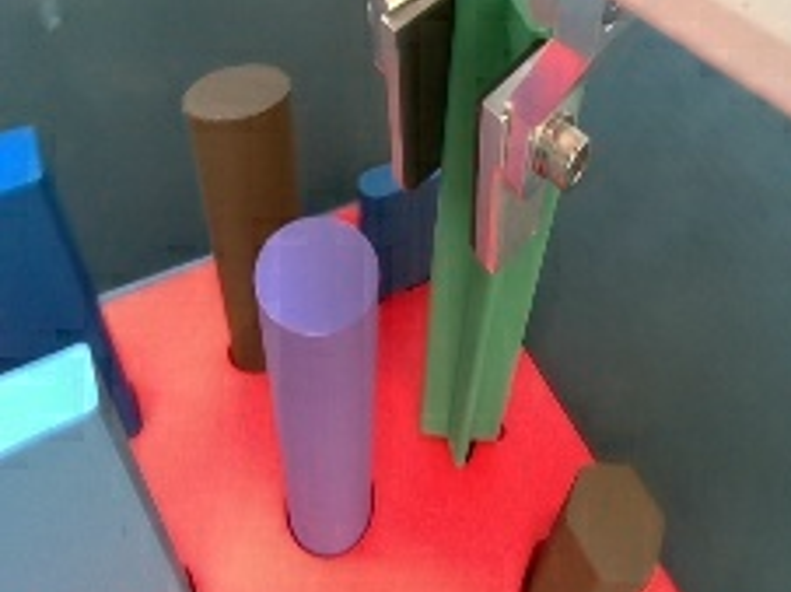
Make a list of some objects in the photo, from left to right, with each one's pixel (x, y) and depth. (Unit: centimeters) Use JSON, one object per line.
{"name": "blue block", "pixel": [47, 292], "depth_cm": 16.9}
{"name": "brown cylinder", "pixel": [239, 117], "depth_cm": 17.4}
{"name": "purple cylinder", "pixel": [316, 278], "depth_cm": 14.3}
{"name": "blue block", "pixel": [397, 222], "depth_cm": 25.2}

